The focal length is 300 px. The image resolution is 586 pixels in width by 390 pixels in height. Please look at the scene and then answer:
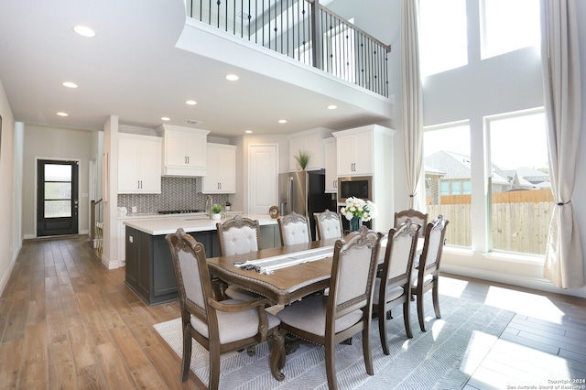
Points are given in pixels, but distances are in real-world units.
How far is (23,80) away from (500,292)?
608cm

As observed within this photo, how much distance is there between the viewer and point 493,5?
4434mm

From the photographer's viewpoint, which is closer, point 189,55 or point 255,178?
point 189,55

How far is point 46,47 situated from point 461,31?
537 cm

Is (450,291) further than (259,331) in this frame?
Yes

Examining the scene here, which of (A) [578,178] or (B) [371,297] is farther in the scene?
(A) [578,178]

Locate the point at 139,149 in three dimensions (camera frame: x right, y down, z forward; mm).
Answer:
(-2769, -818, 5484)

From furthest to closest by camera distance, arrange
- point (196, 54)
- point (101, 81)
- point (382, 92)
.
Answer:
point (382, 92), point (101, 81), point (196, 54)

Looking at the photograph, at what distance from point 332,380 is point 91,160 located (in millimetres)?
9806

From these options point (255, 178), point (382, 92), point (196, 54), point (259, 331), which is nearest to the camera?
point (259, 331)

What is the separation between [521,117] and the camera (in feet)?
13.8

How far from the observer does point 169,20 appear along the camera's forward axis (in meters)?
2.31

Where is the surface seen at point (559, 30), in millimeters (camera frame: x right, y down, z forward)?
(3160, -1946, 3596)

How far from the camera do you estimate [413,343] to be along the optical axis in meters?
2.50

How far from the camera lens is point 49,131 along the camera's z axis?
8.52 metres

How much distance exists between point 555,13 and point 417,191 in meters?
2.76

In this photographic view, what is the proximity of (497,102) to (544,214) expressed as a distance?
165cm

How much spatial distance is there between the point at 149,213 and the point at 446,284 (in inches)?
208

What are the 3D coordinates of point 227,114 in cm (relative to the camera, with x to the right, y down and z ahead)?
(-107, -131, 496)

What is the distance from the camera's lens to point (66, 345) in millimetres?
2484

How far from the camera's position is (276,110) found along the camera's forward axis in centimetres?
467

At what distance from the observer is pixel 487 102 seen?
436cm

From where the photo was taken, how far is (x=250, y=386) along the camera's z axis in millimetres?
1954
